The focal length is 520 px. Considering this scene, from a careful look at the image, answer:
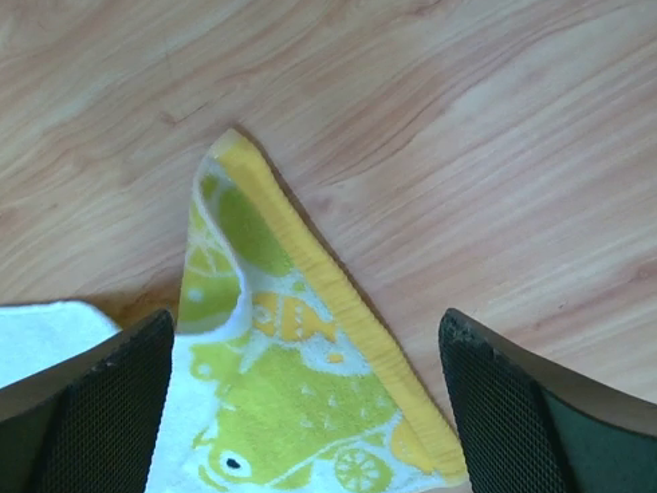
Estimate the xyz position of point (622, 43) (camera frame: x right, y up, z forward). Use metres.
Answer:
(0.121, 0.084, 0.217)

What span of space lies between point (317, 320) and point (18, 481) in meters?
0.212

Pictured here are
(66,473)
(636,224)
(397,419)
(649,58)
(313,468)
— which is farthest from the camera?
(313,468)

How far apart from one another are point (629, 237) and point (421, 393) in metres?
0.131

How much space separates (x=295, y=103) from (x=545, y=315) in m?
0.163

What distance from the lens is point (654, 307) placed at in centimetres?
25.9

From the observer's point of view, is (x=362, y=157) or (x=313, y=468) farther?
(x=313, y=468)

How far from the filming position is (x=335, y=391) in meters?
0.295

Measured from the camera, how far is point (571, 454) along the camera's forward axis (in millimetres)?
77

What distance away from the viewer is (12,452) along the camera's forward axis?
0.221ft

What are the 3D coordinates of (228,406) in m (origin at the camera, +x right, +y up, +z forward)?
(-0.060, -0.096, 0.306)

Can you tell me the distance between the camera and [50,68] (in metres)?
0.241

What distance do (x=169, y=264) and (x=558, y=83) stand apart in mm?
206

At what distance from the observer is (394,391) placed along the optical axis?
290mm

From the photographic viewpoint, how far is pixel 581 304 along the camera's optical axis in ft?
0.861

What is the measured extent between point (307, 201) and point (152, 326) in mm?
137

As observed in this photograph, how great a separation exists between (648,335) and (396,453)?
15.0cm

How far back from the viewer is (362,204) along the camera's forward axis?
25.3cm

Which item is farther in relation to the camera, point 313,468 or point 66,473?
point 313,468

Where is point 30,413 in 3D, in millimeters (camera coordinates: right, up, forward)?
(-45, -25, 75)

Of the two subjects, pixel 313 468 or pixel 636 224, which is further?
pixel 313 468

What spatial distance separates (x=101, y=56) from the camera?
237 mm

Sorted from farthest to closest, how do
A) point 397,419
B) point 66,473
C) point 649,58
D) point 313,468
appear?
point 313,468
point 397,419
point 649,58
point 66,473
